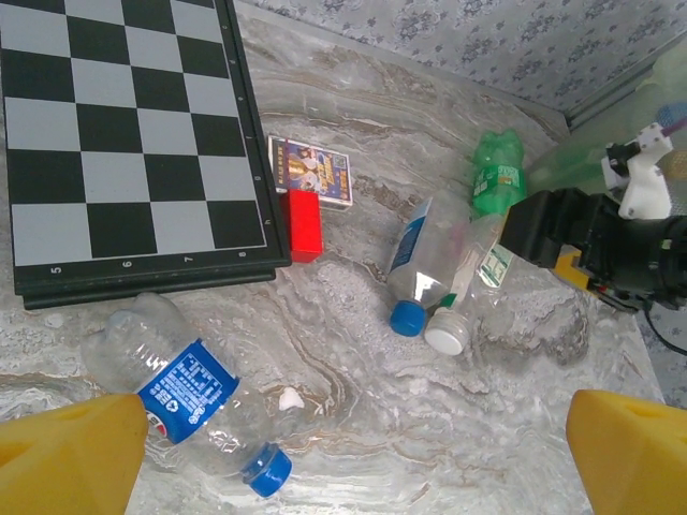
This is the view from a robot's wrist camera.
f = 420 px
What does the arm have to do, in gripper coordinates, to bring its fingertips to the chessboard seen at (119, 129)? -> left by 17.3 centimeters, up by 2.5 centimeters and forward by 24.8 centimeters
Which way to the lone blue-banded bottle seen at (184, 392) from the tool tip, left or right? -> left
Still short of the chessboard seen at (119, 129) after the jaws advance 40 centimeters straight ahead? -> nope
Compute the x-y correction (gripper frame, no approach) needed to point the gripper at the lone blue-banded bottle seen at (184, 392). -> left by 10.3 centimeters and down by 11.3 centimeters
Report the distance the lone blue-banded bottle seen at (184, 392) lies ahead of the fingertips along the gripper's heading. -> roughly 12.6 centimeters
